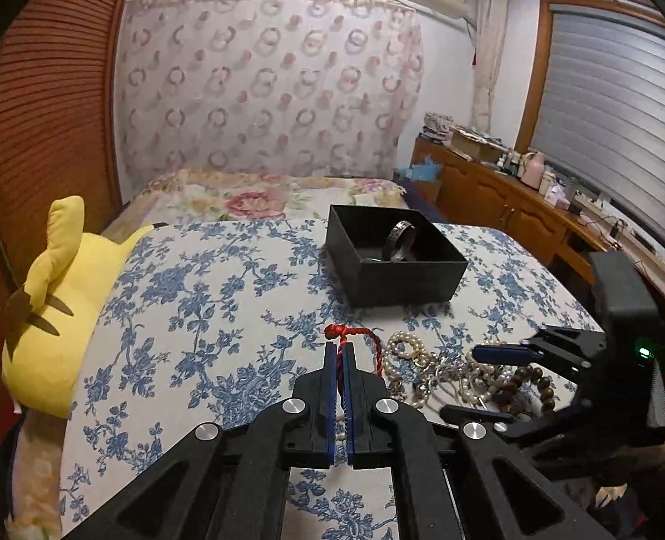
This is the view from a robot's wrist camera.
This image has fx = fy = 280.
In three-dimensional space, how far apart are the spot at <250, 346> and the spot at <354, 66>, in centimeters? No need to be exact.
Somewhere around 217 centimeters.

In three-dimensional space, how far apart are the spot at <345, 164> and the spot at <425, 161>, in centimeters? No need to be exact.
Somewhere around 66 centimeters.

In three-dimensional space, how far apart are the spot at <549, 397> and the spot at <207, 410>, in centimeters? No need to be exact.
Somewhere around 31 centimeters.

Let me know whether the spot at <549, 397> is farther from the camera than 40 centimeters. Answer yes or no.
no

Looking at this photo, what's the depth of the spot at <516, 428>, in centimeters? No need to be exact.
About 12 centimeters from the camera.

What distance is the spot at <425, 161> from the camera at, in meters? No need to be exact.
2.07 meters.

